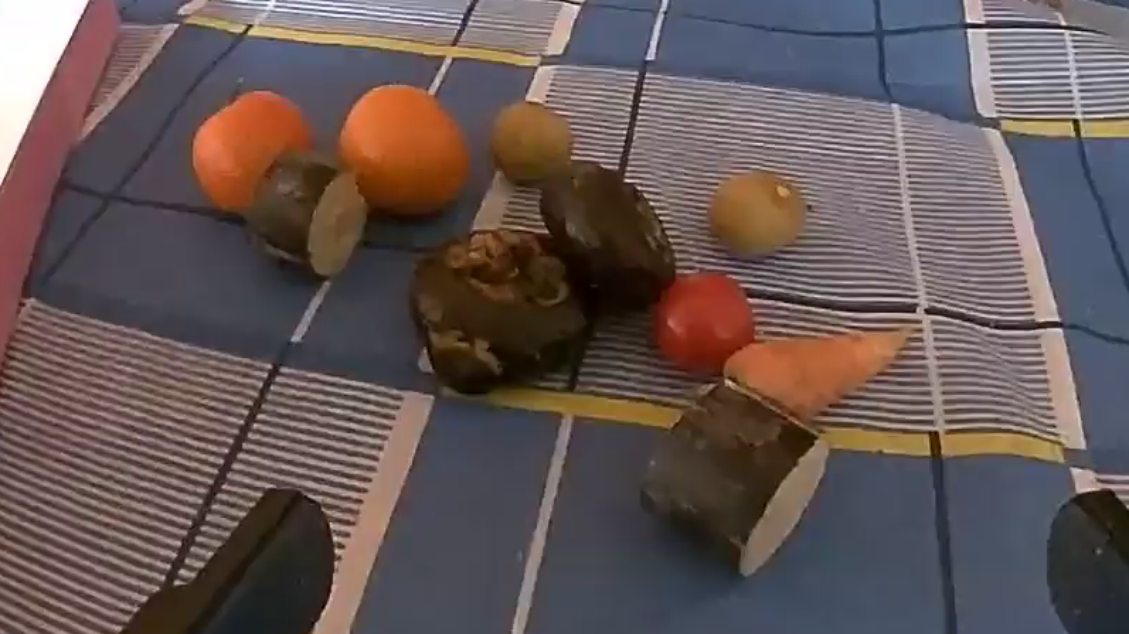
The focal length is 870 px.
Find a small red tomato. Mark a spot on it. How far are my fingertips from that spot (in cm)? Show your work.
Where the fingertips would meet: pixel (695, 476), depth ≈ 12.9 cm
Small red tomato: pixel (703, 319), depth ≈ 21.5 cm
Ahead = object depth - fingertip depth = 21.5 - 12.9 = 8.6 cm
Right of the fingertips ≈ 0.3 cm
Down from the fingertips ≈ -1.6 cm
Straight-line distance = sqrt(ahead^2 + right^2 + down^2) = sqrt(8.6^2 + 0.3^2 + (-1.6)^2) = 8.8 cm
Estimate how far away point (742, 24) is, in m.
0.361
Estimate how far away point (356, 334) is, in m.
0.224
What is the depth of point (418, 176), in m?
0.241
